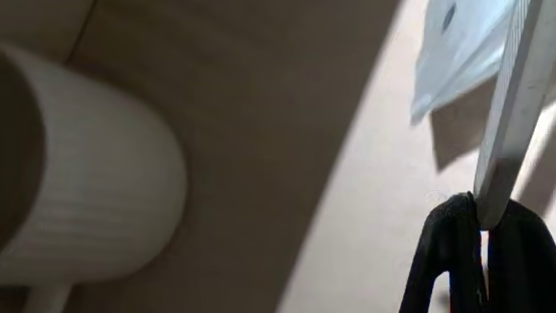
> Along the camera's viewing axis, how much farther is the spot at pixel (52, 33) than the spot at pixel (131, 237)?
~6.4 centimetres
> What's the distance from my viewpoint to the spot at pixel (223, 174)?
~32.8 centimetres
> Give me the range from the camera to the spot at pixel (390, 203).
~29.1 centimetres
